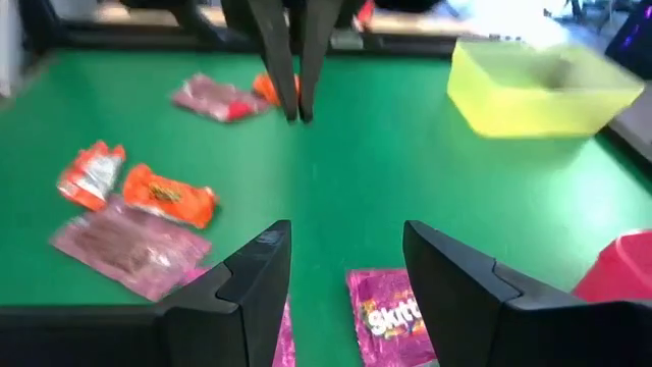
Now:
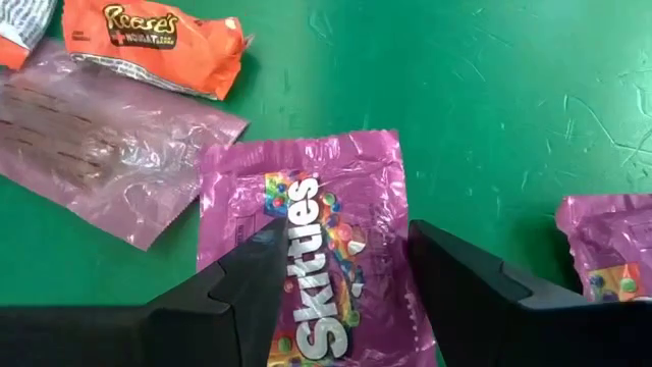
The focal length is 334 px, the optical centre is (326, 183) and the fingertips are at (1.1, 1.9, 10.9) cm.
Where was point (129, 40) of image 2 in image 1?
[159, 198]
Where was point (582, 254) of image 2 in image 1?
[357, 296]
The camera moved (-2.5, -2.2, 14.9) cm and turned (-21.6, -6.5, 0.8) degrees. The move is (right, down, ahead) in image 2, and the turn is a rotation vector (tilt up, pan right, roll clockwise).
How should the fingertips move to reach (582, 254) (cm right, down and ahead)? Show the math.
In image 1: (357, 296)
Lens distortion: small
With the camera's turn undone = (357, 296) rotated by (21.6, 6.5, -0.8) degrees = (394, 166)
Shift in x = 394 - 582 = -188 px
Pixels from centre = 394 - 326 = 68 px
Depth = (focal length · move right - pixels from centre · move ahead) / shift = (334 · (-2.5) - 68 · 14.9) / (-188) = (-835 - 1013.2) / (-188) = -1848.2 / (-188) = 9.8 cm
Right of the camera = (x - centre x) · depth / focal length = (582 - 326) · 9.8 / 334 = 7.5 cm
Down from the camera = (y - centre y) · depth / focal length = (254 - 183) · 9.8 / 334 = 2.1 cm
From the fingertips = (right, down, depth) - fingertips = (7.5, 2.1, 9.8) - (1.1, 1.9, 10.9) = (6.4, 0.2, -1.1) cm
Would the fingertips close on that exact spot? no
